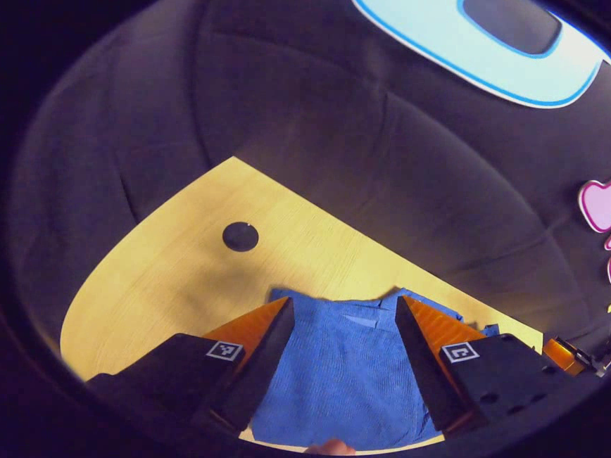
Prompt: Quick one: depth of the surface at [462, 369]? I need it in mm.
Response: I'd estimate 53 millimeters.

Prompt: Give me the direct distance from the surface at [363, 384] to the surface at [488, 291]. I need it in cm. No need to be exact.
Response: They're about 32 centimeters apart.

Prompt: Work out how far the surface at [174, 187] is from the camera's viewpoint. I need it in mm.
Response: Roughly 621 millimeters from the viewpoint.

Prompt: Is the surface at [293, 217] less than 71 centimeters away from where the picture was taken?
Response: yep

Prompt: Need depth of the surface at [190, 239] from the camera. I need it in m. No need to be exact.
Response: I'd estimate 0.35 meters.

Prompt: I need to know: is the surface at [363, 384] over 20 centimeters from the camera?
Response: yep

